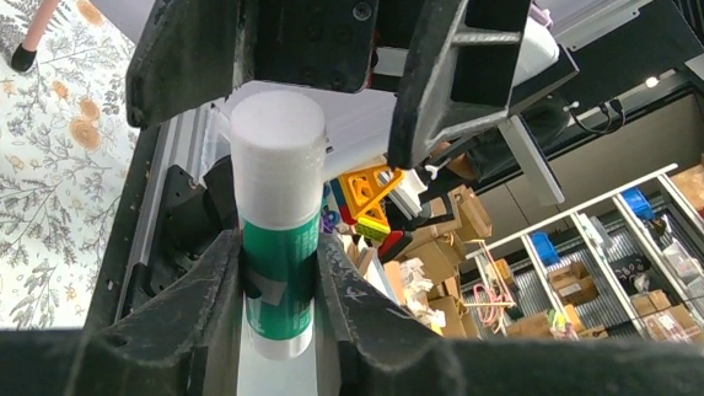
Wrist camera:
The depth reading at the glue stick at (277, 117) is 10.5cm.
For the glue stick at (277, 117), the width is 1.7cm.
